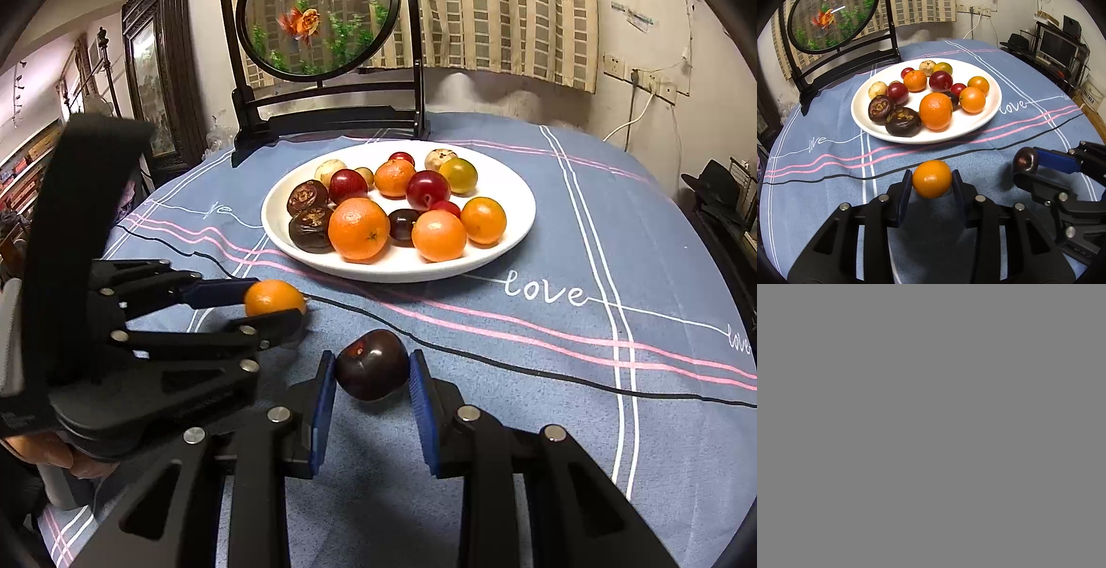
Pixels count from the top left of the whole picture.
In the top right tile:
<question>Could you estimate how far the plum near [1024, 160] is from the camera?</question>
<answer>92 millimetres</answer>
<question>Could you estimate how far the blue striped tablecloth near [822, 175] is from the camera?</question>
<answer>137 millimetres</answer>
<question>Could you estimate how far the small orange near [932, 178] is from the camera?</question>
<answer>107 millimetres</answer>
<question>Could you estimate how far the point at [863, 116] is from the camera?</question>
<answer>184 millimetres</answer>
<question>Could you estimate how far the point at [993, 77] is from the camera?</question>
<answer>264 millimetres</answer>
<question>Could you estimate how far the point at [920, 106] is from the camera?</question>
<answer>155 millimetres</answer>
